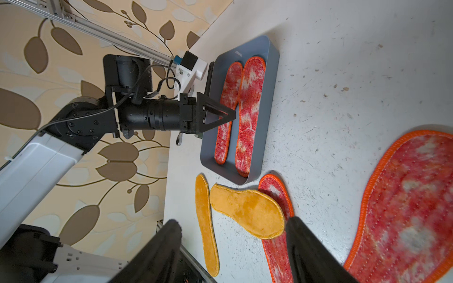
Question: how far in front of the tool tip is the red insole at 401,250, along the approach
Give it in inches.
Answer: Estimated 1.4 in.

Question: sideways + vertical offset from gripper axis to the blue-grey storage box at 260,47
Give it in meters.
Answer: Move 0.057 m right and 0.098 m up.

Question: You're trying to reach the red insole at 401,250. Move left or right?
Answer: Should be right.

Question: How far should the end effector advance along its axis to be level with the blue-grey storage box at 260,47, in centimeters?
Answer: 29.7 cm or so.

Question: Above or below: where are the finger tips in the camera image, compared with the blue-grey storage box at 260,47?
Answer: In the camera image, the finger tips are below the blue-grey storage box at 260,47.

